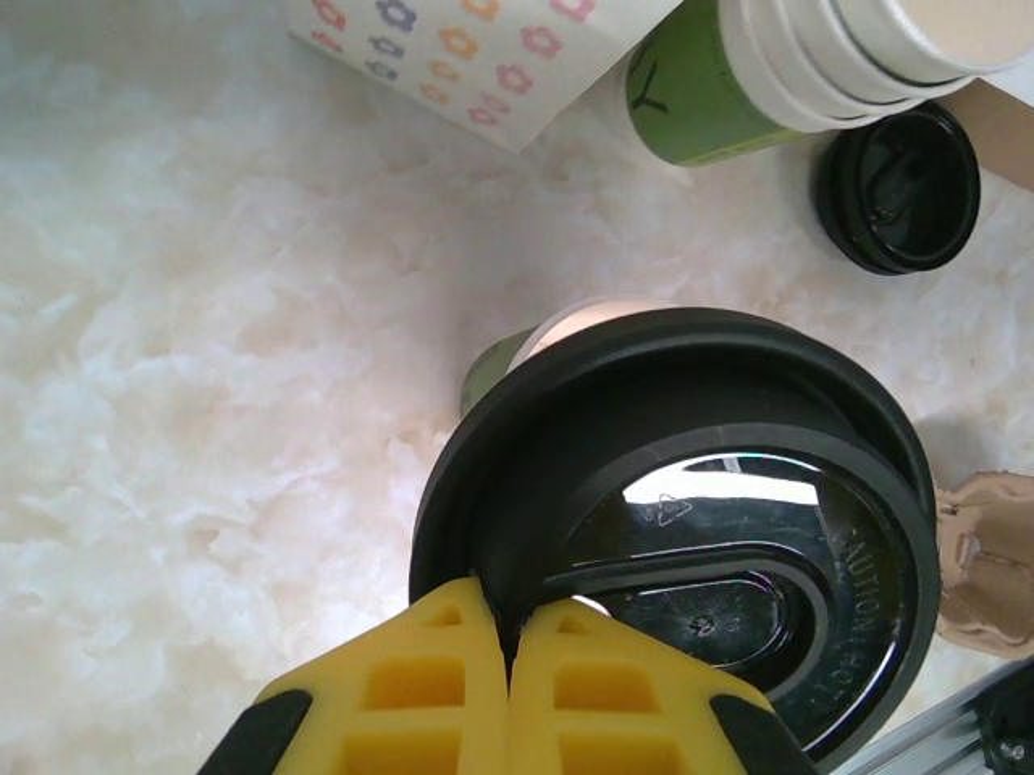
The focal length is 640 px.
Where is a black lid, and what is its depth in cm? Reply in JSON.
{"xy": [899, 178], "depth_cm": 34.7}
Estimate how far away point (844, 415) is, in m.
0.10
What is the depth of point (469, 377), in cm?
29.2
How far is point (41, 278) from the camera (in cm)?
24.3
